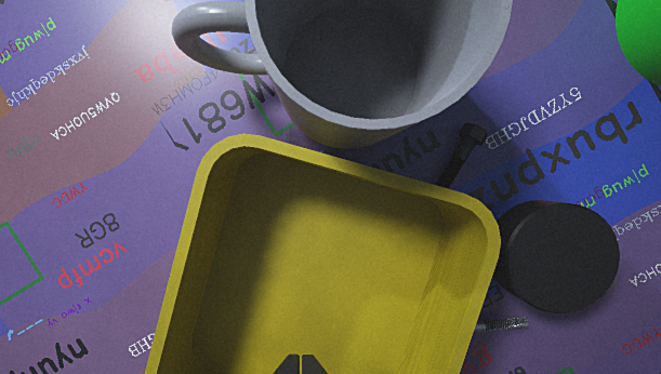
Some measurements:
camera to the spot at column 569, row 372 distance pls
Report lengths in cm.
Looks like 22.6 cm.
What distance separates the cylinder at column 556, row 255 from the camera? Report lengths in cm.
19.8 cm or so.
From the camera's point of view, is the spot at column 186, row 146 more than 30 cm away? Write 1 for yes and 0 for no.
0
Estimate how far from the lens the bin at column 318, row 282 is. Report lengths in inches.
Maybe 8.5 in.
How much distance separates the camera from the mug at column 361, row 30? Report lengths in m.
About 0.210 m from the camera.
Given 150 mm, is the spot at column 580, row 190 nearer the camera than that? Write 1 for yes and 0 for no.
0
